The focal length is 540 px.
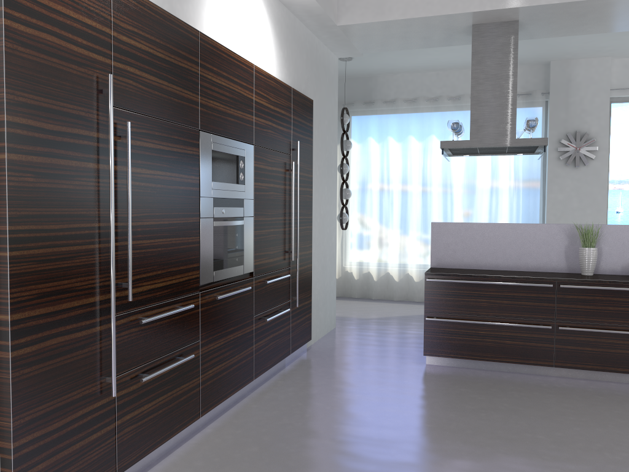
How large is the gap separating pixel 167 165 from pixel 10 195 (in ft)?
3.48

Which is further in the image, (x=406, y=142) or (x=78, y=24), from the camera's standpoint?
(x=406, y=142)

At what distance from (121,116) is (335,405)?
248cm

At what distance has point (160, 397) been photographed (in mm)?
3004

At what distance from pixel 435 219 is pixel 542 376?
3.85m

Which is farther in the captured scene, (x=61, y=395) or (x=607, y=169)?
(x=607, y=169)

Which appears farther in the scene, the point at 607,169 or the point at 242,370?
the point at 607,169

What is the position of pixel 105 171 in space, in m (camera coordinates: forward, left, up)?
(2.55, 0.98, 0.30)

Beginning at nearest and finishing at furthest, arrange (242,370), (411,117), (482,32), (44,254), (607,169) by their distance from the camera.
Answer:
(44,254), (242,370), (482,32), (607,169), (411,117)

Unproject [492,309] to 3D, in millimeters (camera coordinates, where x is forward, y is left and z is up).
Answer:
(4766, -1556, -642)

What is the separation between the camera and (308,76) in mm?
5417

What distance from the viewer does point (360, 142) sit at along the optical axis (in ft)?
27.9

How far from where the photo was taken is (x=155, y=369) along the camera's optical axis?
2.95 meters

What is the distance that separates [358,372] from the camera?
475 cm

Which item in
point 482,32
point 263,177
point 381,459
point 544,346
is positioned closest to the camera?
point 381,459

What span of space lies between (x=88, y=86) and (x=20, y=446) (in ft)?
4.99

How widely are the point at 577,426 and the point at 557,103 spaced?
5296 mm

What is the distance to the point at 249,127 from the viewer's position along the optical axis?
4.01 meters

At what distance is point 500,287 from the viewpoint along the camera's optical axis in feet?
15.5

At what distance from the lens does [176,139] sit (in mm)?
3104

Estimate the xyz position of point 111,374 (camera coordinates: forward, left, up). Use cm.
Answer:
(257, 96, -65)

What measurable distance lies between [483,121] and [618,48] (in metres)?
3.13

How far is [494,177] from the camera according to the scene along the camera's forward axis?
7.95 m
